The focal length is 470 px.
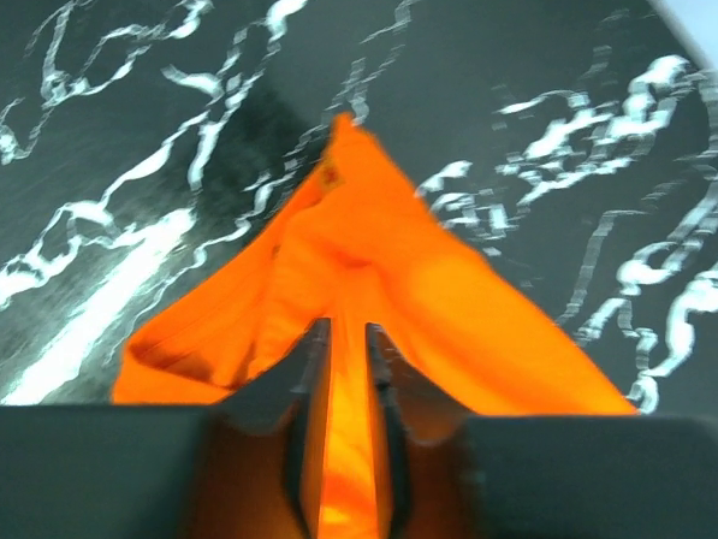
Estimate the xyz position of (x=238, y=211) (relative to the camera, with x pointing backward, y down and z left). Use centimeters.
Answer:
(-21.3, -2.7, 5.5)

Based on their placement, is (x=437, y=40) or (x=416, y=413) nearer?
(x=416, y=413)

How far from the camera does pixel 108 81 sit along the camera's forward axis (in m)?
0.20

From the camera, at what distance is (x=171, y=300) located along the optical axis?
21.3 centimetres

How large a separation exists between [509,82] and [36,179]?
219 millimetres

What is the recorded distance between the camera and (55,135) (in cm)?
19.7

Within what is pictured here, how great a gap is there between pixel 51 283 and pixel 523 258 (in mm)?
223

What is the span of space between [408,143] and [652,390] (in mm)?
193

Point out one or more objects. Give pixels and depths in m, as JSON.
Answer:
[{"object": "orange t-shirt", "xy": [377, 259], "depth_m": 0.217}]

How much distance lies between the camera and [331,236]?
0.685 feet

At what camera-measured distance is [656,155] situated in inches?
9.62

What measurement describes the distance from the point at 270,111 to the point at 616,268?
0.19 m

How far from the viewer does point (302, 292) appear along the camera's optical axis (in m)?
0.21

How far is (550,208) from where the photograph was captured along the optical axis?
0.24m

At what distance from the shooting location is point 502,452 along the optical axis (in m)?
0.03

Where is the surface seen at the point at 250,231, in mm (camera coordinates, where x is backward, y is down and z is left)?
(-215, -17, 50)

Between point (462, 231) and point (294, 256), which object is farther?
point (462, 231)
